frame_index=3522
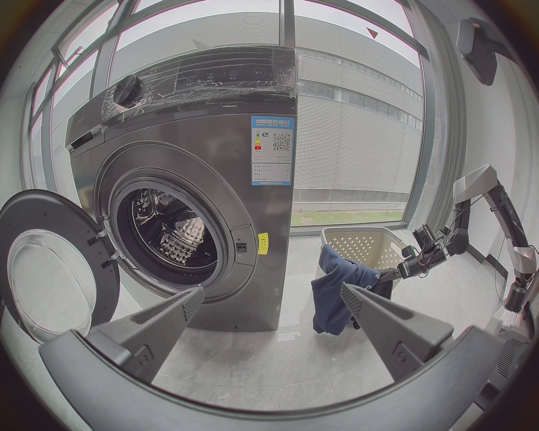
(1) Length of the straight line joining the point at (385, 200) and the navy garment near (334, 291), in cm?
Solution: I'd say 131.4 cm.
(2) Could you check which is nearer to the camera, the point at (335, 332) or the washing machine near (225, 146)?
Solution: It's the washing machine near (225, 146).
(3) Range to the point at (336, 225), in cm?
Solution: Its depth is about 123.6 cm.
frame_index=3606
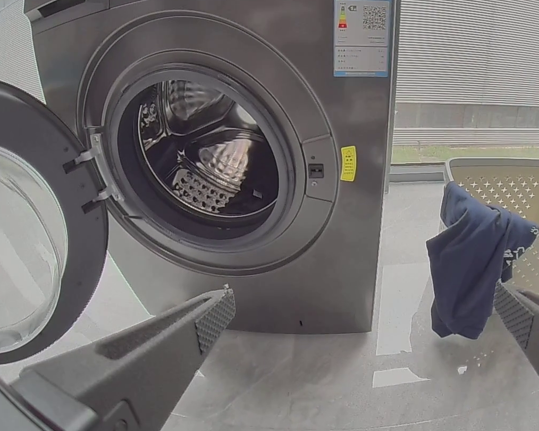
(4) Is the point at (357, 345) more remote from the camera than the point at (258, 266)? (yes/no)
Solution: yes
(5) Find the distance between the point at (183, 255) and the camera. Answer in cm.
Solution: Close to 57.8 cm.
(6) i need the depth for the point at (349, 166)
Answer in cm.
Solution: It's about 36.1 cm away.
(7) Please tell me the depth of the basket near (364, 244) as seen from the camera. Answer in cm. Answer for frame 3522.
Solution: 63.7 cm, roughly.
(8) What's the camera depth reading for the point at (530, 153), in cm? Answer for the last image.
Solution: Approximately 96.7 cm.
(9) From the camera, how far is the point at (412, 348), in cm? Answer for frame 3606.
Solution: Around 57.9 cm.
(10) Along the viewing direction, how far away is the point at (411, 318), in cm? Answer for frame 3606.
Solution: The camera is 64.0 cm from the point at (411, 318).
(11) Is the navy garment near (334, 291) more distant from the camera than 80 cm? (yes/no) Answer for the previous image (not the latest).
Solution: no
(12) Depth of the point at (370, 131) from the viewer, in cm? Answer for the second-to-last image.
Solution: Close to 91.0 cm.
